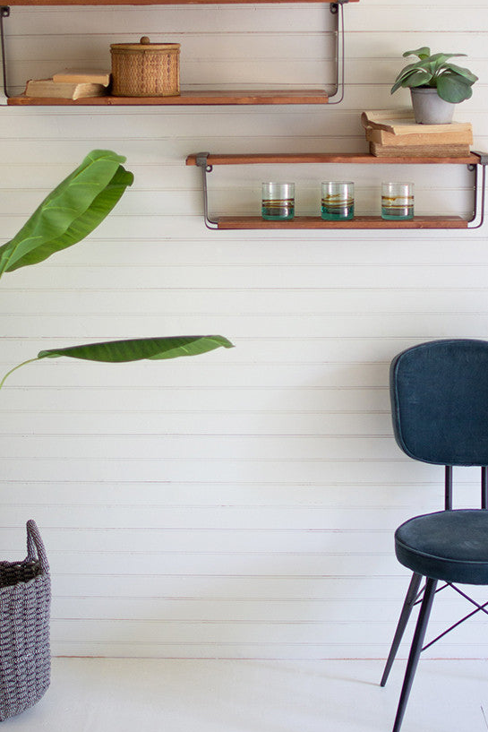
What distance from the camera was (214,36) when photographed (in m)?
2.74

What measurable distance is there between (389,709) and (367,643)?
283 millimetres

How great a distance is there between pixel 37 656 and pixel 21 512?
445 millimetres

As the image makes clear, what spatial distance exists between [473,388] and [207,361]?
2.42ft

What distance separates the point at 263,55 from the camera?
2.75m

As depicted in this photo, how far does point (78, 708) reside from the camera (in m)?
2.80

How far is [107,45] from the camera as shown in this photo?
108 inches

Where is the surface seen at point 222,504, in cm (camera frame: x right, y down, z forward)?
(-6, 40, 300)

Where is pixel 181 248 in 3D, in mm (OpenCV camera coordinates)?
(-176, -329, 2849)

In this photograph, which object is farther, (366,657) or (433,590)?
(366,657)

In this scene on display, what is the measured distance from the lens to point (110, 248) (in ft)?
9.35

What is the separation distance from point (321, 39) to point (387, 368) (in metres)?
0.93

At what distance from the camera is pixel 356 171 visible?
2825mm

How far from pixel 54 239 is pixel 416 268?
1.02 meters

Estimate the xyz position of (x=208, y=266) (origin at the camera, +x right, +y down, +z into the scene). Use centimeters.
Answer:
(-10, -28, 286)

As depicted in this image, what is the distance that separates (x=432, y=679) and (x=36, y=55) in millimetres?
2063

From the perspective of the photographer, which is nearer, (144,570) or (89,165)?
(89,165)

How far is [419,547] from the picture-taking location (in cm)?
252

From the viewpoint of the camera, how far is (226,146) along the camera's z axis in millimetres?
2804

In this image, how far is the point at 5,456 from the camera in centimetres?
298
